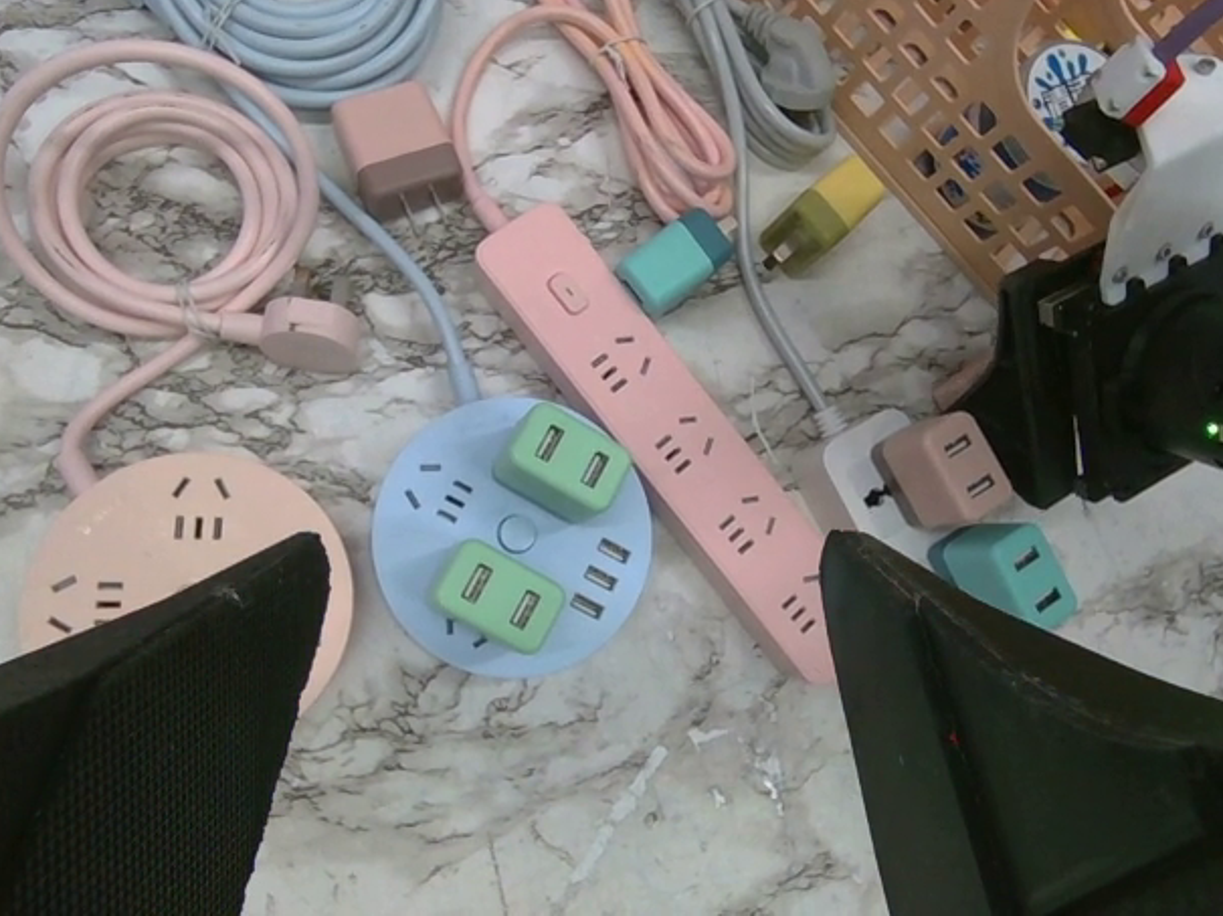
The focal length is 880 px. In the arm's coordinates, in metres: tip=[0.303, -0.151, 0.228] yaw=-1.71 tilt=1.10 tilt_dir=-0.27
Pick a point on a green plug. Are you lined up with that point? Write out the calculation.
Green plug: at (492, 593)
Where the gripper would land if it went straight down: (474, 586)
Offset right in the image ≈ 0.006 m
Offset up in the image ≈ -0.002 m
Image right, in the arm's axes = (cos(yaw), sin(yaw)) = (cos(-1.71), sin(-1.71)) = (-0.139, -0.990)
Image up, in the arm's axes = (-sin(yaw), cos(yaw)) = (0.990, -0.139)
Move = offset right × image right + offset up × image up = 0.006 × (-0.139, -0.990) + (-0.002) × (0.990, -0.139) = (-0.003, -0.006) m
Goal = tip + move = (0.303, -0.151) + (-0.003, -0.006) = (0.300, -0.157) m
Length of the move = √((-0.003)² + (-0.006)²) = 0.007 m
Lined up (within 0.02 m)? 0.007 < 0.02, so yes
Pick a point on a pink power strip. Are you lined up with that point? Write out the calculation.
Pink power strip: at (742, 526)
Where the gripper would land if it went straight down: (474, 586)
Offset right in the image ≈ 0.114 m
Offset up in the image ≈ 0.027 m
Image right, in the arm's axes = (cos(yaw), sin(yaw)) = (cos(-1.71), sin(-1.71)) = (-0.139, -0.990)
Image up, in the arm's axes = (-sin(yaw), cos(yaw)) = (0.990, -0.139)
Move = offset right × image right + offset up × image up = 0.114 × (-0.139, -0.990) + 0.027 × (0.990, -0.139) = (0.011, -0.117) m
Goal = tip + move = (0.303, -0.151) + (0.011, -0.117) = (0.314, -0.268) m
Length of the move = √(0.011² + (-0.117)²) = 0.118 m
Lined up (within 0.02 m)? 0.118 ≥ 0.02, so no
